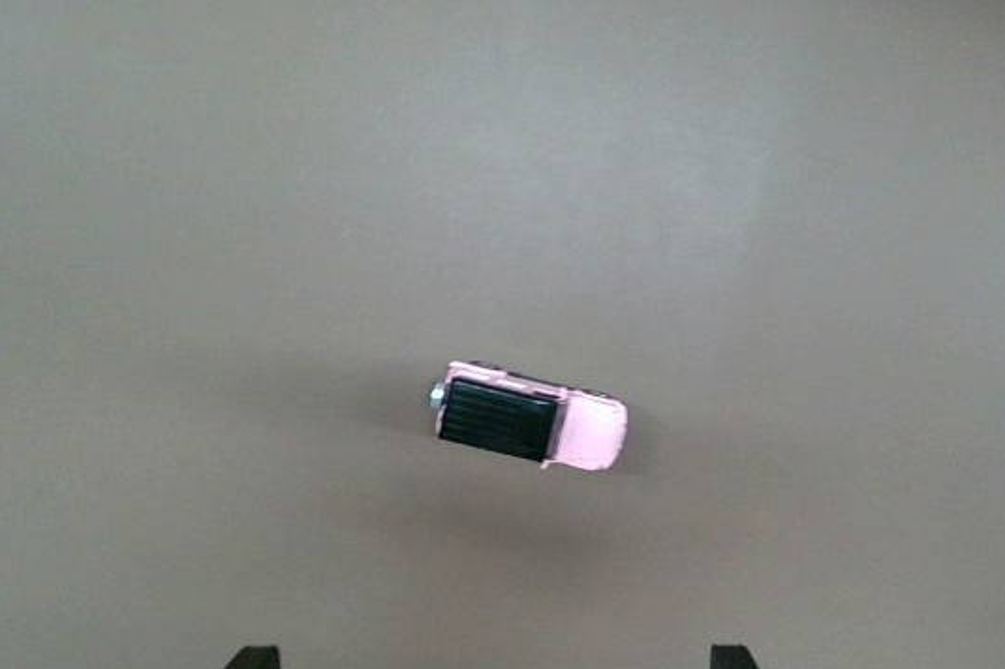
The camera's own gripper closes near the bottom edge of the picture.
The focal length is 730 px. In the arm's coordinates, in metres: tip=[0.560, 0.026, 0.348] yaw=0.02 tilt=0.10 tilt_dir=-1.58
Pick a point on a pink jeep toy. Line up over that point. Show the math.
Pink jeep toy: pixel (493, 408)
Going straight down, the gripper lands at: (528, 386)
Gap right in the picture ≈ -0.023 m
Gap up in the picture ≈ -0.012 m
Picture right, in the arm's axes = (cos(yaw), sin(yaw)) = (cos(0.02), sin(0.02)) = (1.000, 0.020)
Picture up, in the arm's axes = (-sin(yaw), cos(yaw)) = (-0.020, 1.000)
Move = gap right × picture right + gap up × picture up = -0.023 × (1.000, 0.020) + (-0.012) × (-0.020, 1.000) = (-0.023, -0.012) m
Goal = tip + move = (0.560, 0.026) + (-0.023, -0.012) = (0.537, 0.014) m
Length of the move = √((-0.023)² + (-0.012)²) = 0.026 m
Lined up to begin with (within 0.02 m)? 0.026 ≥ 0.02, so no
